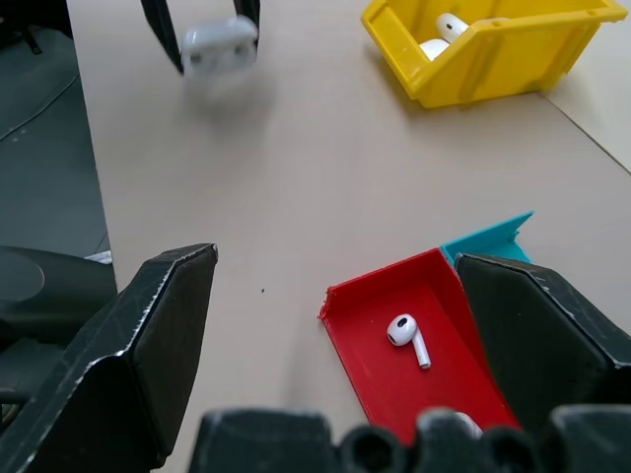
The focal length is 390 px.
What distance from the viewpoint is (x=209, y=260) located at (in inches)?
3.80

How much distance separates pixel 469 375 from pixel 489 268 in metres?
0.146

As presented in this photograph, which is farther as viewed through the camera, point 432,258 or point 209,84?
point 209,84

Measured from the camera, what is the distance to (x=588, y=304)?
6.7 cm

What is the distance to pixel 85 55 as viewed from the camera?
1.156ft

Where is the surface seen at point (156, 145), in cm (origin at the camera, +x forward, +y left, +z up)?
(29.1, 11.6, 6.8)

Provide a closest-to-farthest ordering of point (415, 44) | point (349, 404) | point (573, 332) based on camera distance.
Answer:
point (573, 332), point (349, 404), point (415, 44)

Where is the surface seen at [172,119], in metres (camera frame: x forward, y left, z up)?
(0.306, 0.109, 0.092)

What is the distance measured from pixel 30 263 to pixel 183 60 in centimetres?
24.7

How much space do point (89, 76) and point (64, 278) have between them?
0.189 meters

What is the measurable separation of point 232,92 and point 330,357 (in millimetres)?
234

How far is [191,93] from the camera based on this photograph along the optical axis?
325 mm

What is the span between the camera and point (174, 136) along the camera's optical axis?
11.69 inches

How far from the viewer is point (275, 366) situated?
0.207m

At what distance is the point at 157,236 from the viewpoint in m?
0.248

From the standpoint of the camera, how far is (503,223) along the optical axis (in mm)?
236

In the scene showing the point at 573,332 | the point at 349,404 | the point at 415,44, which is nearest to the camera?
the point at 573,332

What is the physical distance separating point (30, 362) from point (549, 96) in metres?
0.524

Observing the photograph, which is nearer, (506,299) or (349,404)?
(506,299)

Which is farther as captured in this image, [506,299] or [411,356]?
[411,356]

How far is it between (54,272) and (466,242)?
14.41 inches

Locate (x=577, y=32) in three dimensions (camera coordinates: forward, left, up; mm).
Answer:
(307, -212, 163)

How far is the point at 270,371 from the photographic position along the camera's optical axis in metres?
0.205
